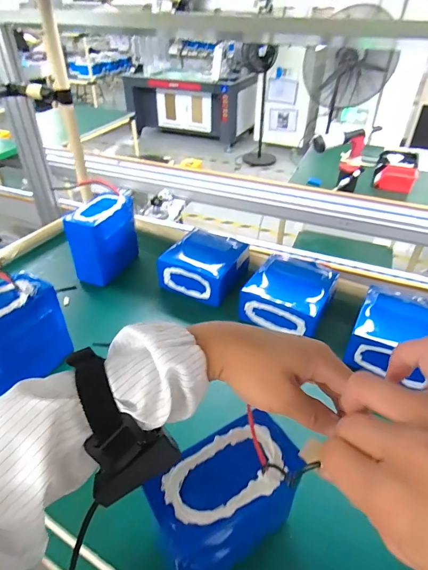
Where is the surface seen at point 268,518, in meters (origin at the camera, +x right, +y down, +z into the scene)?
(0.063, 0.271, 0.423)

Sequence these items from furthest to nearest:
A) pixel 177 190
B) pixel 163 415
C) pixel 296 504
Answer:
1. pixel 177 190
2. pixel 296 504
3. pixel 163 415

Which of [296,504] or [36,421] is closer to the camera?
[36,421]

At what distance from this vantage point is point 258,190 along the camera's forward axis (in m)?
1.610

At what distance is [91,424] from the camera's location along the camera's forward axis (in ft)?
0.824

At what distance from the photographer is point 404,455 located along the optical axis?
0.161 m

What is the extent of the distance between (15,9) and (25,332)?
90.7 cm

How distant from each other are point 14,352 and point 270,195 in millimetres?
1305

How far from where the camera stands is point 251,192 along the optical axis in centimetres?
161.5

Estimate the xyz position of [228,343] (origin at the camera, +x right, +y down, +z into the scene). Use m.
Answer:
(0.011, 0.044, 0.277)

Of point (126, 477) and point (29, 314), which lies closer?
point (126, 477)

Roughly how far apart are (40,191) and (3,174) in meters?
1.444

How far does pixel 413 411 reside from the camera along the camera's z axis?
17.6 cm

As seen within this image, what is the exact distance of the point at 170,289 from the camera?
760 mm

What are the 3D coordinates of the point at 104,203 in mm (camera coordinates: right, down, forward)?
(-223, -165, 739)

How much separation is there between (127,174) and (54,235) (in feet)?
2.309

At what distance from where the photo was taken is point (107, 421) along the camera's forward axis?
25.6 cm

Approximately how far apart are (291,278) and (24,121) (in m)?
0.949

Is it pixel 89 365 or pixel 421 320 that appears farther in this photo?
pixel 421 320

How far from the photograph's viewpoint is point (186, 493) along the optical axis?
324mm

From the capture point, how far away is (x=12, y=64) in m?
1.008

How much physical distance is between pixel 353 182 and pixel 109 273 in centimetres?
104.2

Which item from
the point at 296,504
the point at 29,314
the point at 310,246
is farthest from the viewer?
the point at 310,246
